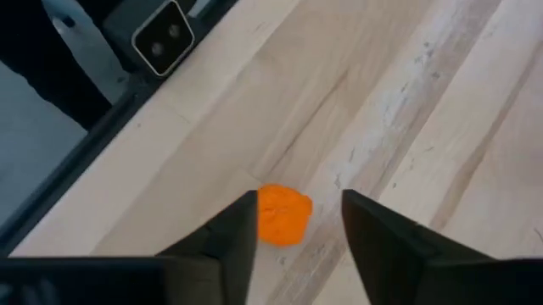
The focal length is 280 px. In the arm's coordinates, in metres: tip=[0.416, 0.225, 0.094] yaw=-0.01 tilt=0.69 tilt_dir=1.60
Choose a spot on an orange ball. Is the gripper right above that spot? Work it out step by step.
Orange ball: pixel (284, 215)
Going straight down, the gripper lands at: (293, 217)
Gap right in the image: about -0.005 m
Gap up in the image: about 0.001 m
Image right, in the arm's axes = (cos(yaw), sin(yaw)) = (cos(-0.01), sin(-0.01)) = (1.000, -0.010)
Image up, in the arm's axes = (-sin(yaw), cos(yaw)) = (0.010, 1.000)
Move = gap right * image right + gap up * image up = -0.005 * (1.000, -0.010) + 0.001 * (0.010, 1.000) = (-0.005, 0.001) m
Target = tip + move = (0.416, 0.225) + (-0.005, 0.001) = (0.411, 0.226) m
Length of the move = sqrt((-0.005)^2 + 0.001^2) = 0.005 m
Lined up (within 0.02 m)? 0.005 < 0.02, so yes
